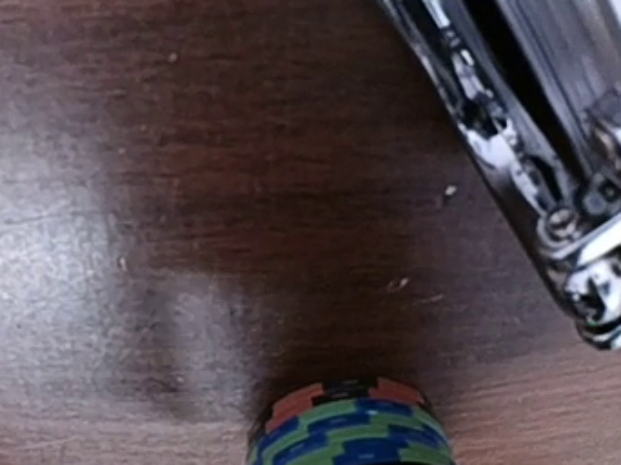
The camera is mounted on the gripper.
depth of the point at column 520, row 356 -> 0.115 meters
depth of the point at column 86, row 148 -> 0.086 meters
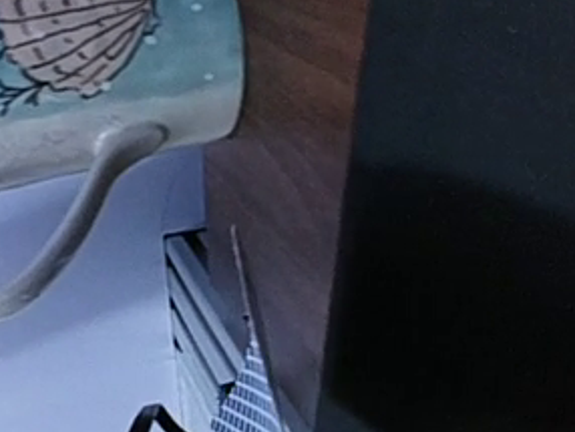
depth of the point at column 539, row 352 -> 0.109 meters
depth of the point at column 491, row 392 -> 0.123 meters
